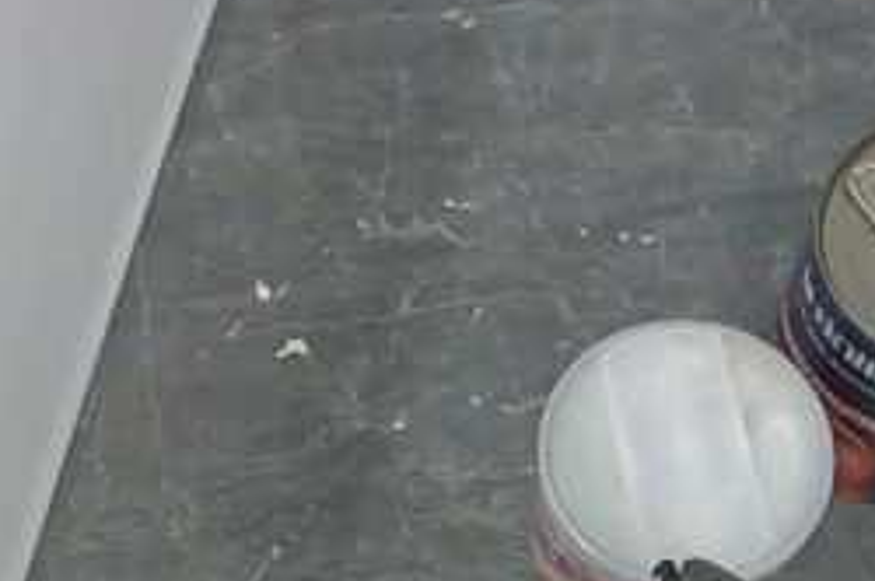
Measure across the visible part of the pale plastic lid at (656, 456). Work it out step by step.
Actual size ≈ 6.6 cm
Endpoints: (540, 456), (831, 456)
Apparent size = 831 - 540 = 291 px
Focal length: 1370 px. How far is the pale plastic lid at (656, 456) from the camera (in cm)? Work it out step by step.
Distance = focal length × actual size / apparent size = 1370 × 6.6 / 291 = 31.1 cm
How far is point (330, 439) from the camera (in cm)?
45.9
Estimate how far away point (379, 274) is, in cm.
47.6
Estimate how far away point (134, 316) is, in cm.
48.6
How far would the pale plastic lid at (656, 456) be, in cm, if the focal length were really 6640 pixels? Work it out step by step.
Distance = focal length × actual size / apparent size = 6640 × 6.6 / 291 = 150.6 cm
